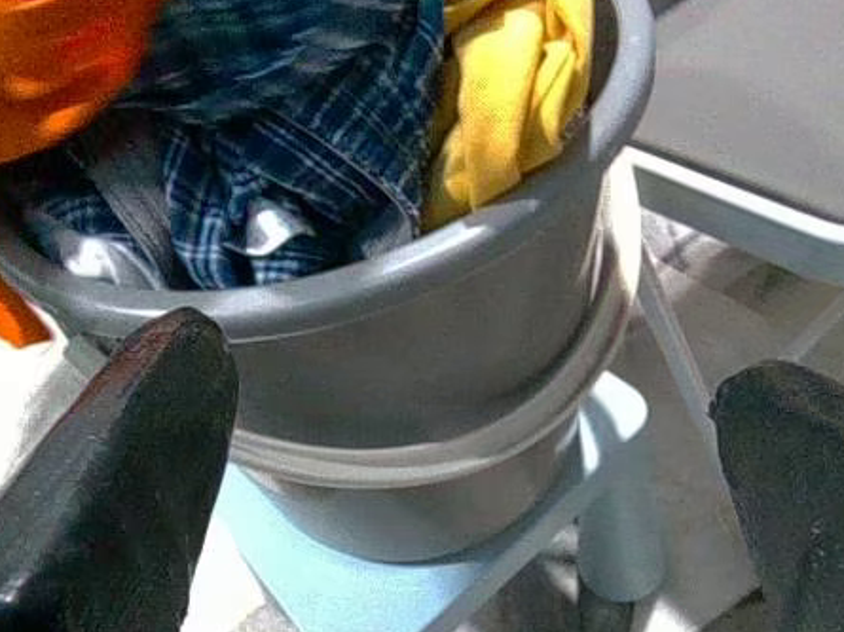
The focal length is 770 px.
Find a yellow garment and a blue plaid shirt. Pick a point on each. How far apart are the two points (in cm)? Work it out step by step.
Yellow garment: at (499, 38), depth ≈ 26.7 cm
Blue plaid shirt: at (298, 97), depth ≈ 26.0 cm
Gap across the image ≈ 7.3 cm
Depth gap = 26.7 - 26.0 = 0.7 cm
Total distance = √(gap across the image² + depth gap²) = √(7.3² + 0.7²) = 7.3 cm
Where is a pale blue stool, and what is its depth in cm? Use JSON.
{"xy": [414, 589], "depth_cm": 53.1}
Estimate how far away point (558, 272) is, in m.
0.32
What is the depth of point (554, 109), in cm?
25.9
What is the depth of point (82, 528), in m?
0.06
